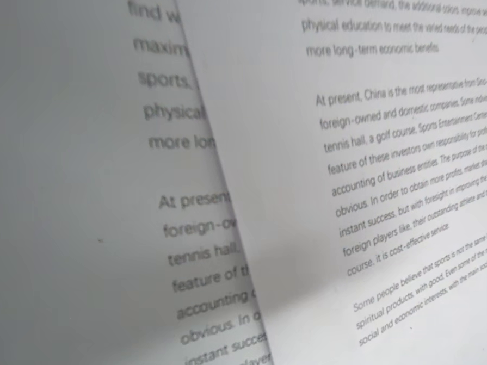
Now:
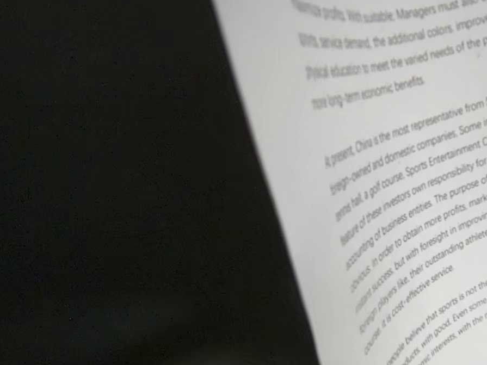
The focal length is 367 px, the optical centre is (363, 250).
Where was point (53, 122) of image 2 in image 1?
out of view
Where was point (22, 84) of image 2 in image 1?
out of view
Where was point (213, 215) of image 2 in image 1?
out of view
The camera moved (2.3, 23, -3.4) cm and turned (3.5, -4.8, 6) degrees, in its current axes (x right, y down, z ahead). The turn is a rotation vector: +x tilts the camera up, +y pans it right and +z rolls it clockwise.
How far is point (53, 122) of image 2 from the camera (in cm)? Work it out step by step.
In image 1: out of view, so can't triangulate
Depth ≈ 10.5 cm
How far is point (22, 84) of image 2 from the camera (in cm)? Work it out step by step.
In image 1: out of view, so can't triangulate
Depth ≈ 10.1 cm
